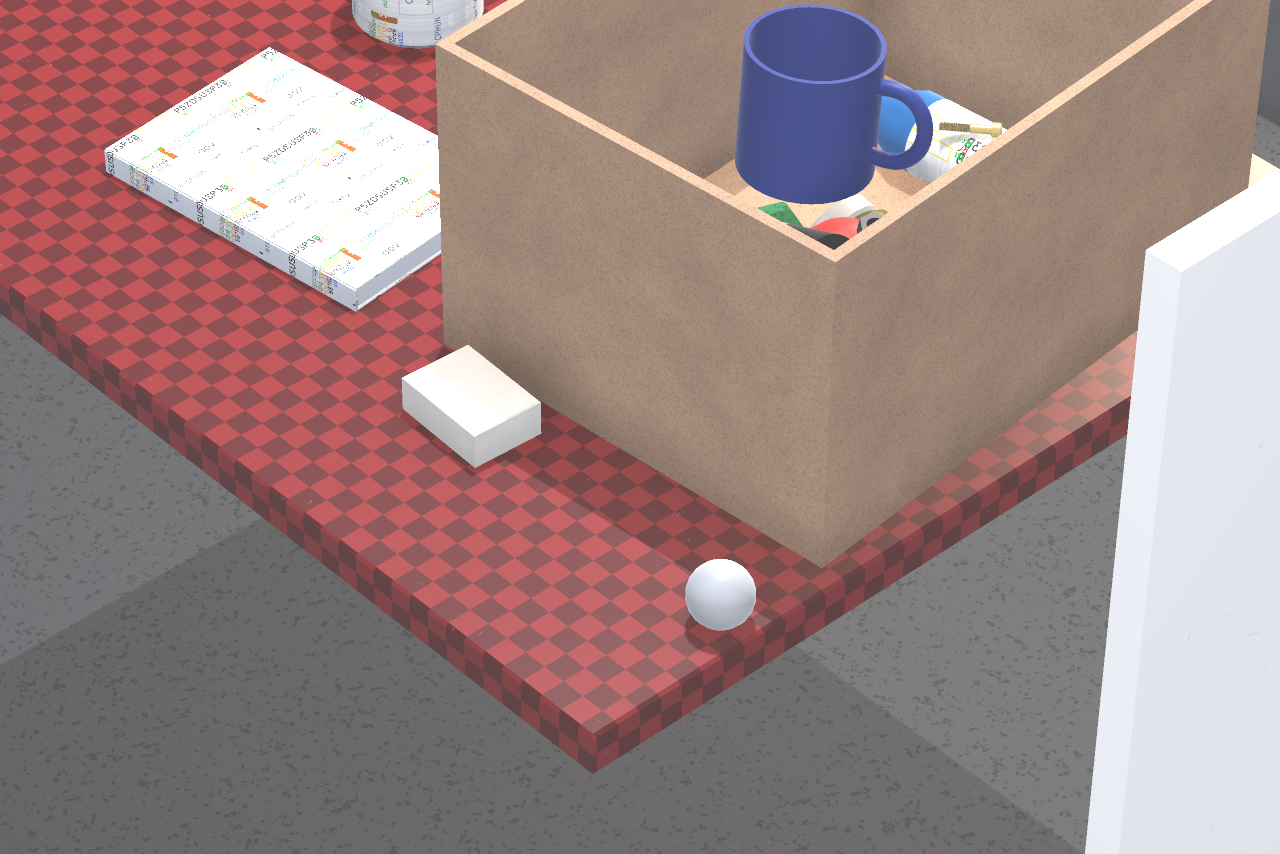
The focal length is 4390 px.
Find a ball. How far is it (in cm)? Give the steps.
Location: (720, 594)
Opposite edges: (720, 559), (720, 630)
Apparent span = 630 - 559 = 71 px
Real span: about 3.9 cm
Depth = focal length * real span / apparent span = 4390 * 3.9 / 71 = 241.1 cm
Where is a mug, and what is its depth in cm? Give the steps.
Location: (818, 105)
Opposite edges: (739, 99), (930, 113)
Apparent span = sqrt((930 - 739)^2 + (113 - 99)^2) = 192 px
Real span: about 11.3 cm
Depth = focal length * real span / apparent span = 4390 * 11.3 / 192 = 258.4 cm
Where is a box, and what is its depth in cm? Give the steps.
Location: (471, 406)
Opposite edges: (424, 366), (519, 444)
Apparent span = sqrt((519 - 424)^2 + (444 - 366)^2) = 123 px
Real span: about 7.5 cm
Depth = focal length * real span / apparent span = 4390 * 7.5 / 123 = 267.7 cm
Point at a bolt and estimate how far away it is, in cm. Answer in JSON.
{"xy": [973, 128], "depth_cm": 272.1}
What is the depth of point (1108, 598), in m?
3.55
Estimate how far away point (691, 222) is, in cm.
242.7
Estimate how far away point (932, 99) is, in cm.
275.5
